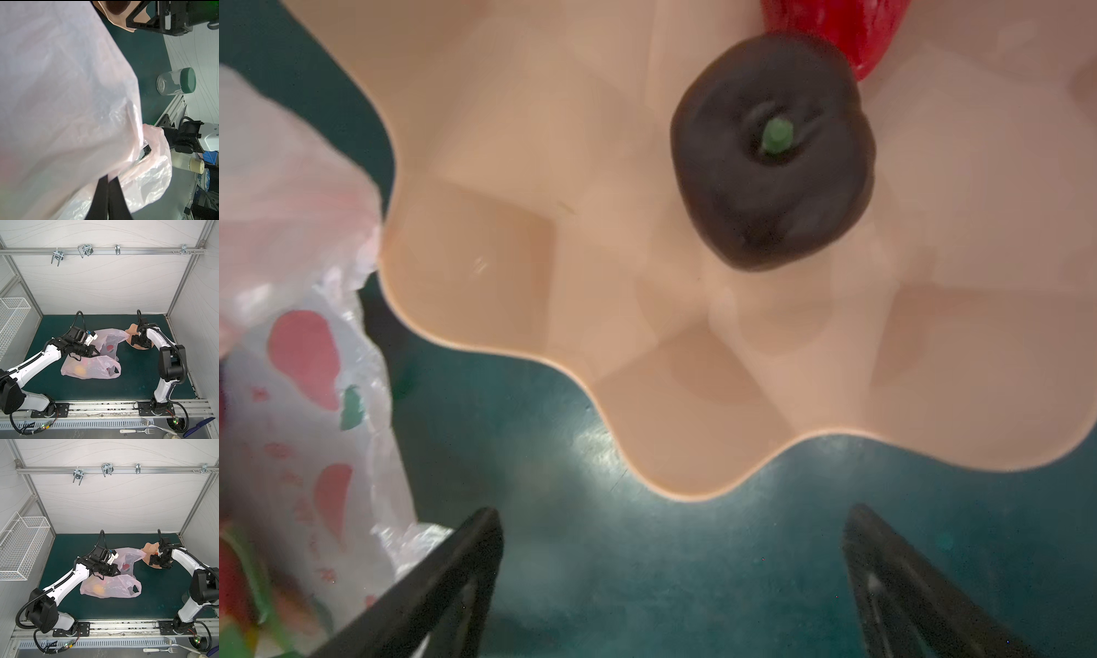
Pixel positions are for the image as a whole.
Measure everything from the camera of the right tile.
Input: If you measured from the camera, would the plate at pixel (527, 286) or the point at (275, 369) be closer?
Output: the plate at pixel (527, 286)
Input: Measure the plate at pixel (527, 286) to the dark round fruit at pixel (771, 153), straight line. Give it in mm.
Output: 87 millimeters
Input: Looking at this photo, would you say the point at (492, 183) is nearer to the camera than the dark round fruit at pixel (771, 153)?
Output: no
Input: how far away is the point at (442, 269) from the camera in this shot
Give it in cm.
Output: 11.6 centimeters
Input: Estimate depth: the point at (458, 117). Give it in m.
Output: 0.121 meters
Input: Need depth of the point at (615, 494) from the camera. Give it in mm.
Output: 207 millimeters
